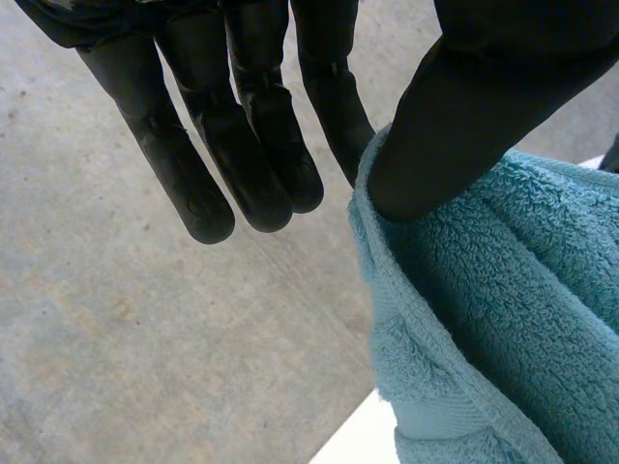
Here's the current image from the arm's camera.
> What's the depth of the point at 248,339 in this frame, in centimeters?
66.4 cm.
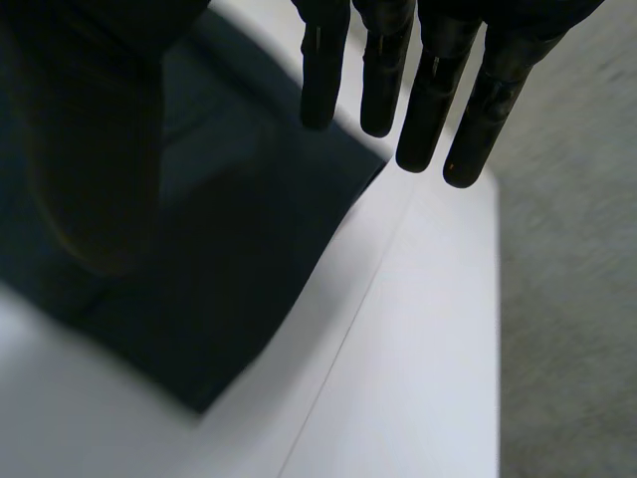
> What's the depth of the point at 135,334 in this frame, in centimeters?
16.1 cm.
